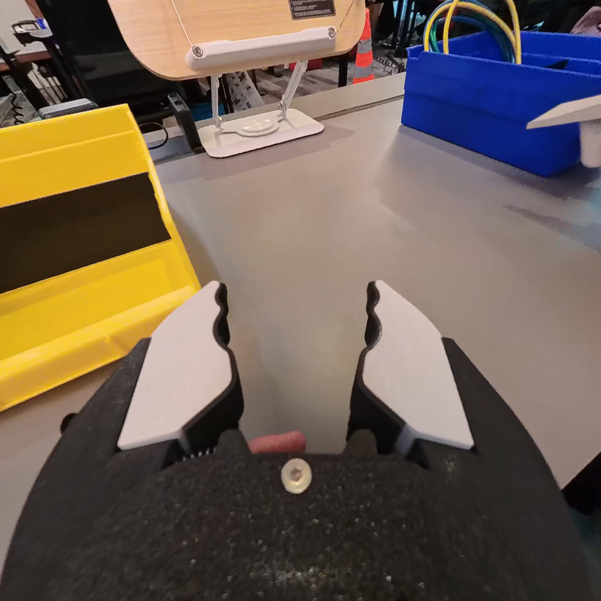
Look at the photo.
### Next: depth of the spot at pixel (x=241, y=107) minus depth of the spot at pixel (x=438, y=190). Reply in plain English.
Around 175.6 cm deeper.

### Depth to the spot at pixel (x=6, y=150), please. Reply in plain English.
Somewhere near 27.3 cm.

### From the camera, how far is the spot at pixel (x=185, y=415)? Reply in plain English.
About 6.4 cm.

